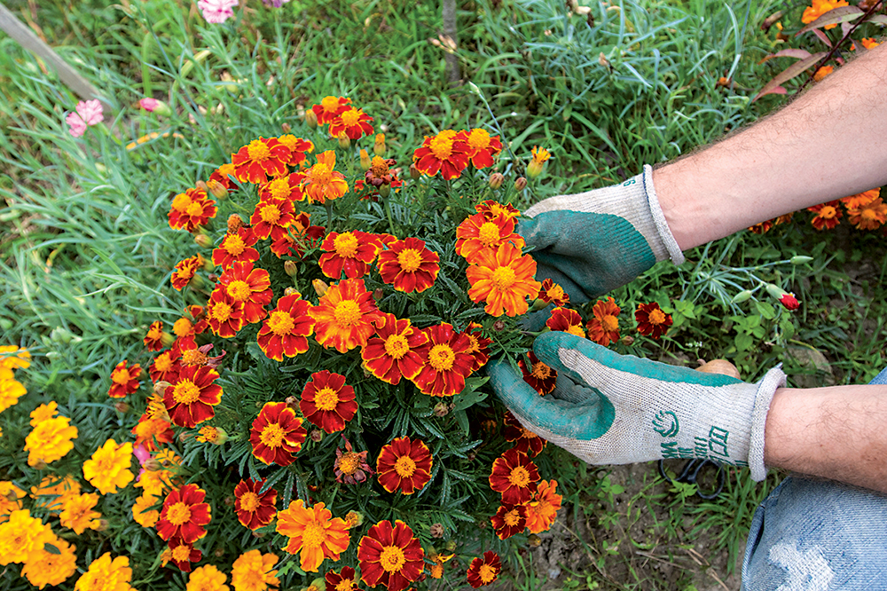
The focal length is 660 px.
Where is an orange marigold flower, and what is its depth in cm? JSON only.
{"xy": [503, 280], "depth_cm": 49.6}
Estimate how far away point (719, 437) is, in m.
0.53
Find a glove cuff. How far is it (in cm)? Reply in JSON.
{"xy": [762, 420], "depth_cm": 51.9}
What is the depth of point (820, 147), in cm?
62.5
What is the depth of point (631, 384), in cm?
56.5
